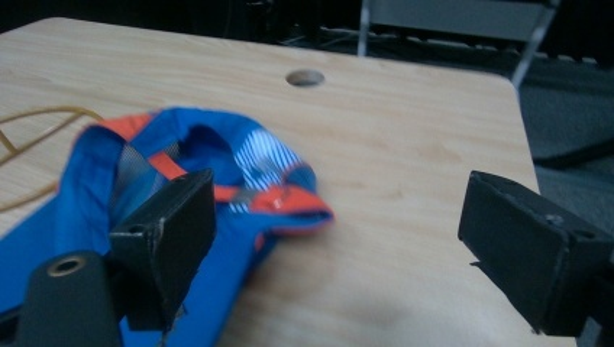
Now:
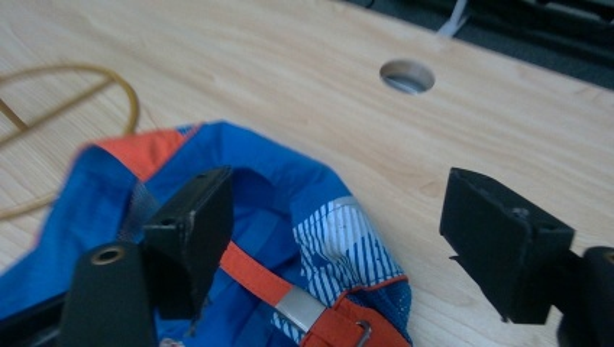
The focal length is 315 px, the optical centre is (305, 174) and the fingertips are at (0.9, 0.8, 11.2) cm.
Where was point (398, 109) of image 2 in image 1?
[302, 97]
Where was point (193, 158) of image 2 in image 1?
[160, 127]
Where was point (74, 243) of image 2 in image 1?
[82, 190]
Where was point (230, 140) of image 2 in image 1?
[184, 117]
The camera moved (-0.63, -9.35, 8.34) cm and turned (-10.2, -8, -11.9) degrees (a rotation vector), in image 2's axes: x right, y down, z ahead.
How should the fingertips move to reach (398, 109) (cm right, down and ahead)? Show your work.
Match in image 1: (302, 97)
Lens distortion: small
Without the rotation = (302, 97) rotated by (10.2, 8, 11.9) degrees = (371, 39)
Disparity in y = 39 − 109 = -70 px
Pixels from centre = 39 − 174 = -135 px
Depth = (focal length × move down − pixels from centre × move ahead) ÷ disparity = (315 × (-9.35) − (-135) × 8.34) ÷ (-70) = (-2945.25 − (-1125.9)) ÷ (-70) = -1819.35 ÷ (-70) = 26.0 cm
Right of the camera = (x − centre x) × depth ÷ focal length = (398 − 305) × 26.0 ÷ 315 = 7.7 cm
Down from the camera = (y − centre y) × depth ÷ focal length = (109 − 174) × 26.0 ÷ 315 = -5.4 cm
Offset = (right, down, depth) − fingertips = (7.7, -5.4, 26.0) − (0.9, 0.8, 11.2) = (6.8, -6.2, 14.8) cm
If I closed now, would that point be between the fingertips? no
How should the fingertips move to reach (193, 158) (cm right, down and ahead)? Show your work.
Match in image 1: (160, 127)
Lens distortion: small
Without the rotation = (160, 127) rotated by (10.2, 8, 11.9) degrees = (223, 47)
Disparity in y = 47 − 158 = -111 px
Pixels from centre = 47 − 174 = -127 px
Depth = (focal length × move down − pixels from centre × move ahead) ÷ disparity = (315 × (-9.35) − (-127) × 8.34) ÷ (-111) = (-2945.25 − (-1059.18)) ÷ (-111) = -1886.07 ÷ (-111) = 17.0 cm
Right of the camera = (x − centre x) × depth ÷ focal length = (193 − 305) × 17.0 ÷ 315 = -6.0 cm
Down from the camera = (y − centre y) × depth ÷ focal length = (158 − 174) × 17.0 ÷ 315 = -0.9 cm
Offset = (right, down, depth) − fingertips = (-6.0, -0.9, 17.0) − (0.9, 0.8, 11.2) = (-6.9, -1.7, 5.8) cm
If I closed now, would that point be between the fingertips? no
